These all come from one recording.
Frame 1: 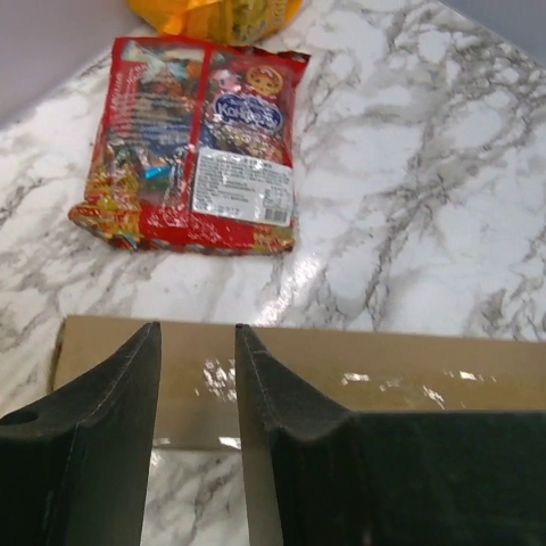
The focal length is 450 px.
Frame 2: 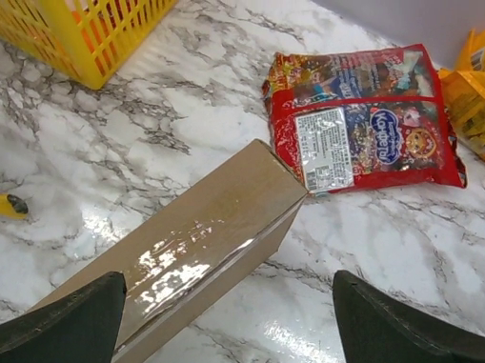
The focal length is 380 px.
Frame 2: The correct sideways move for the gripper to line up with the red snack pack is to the right.
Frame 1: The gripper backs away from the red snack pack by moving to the right.
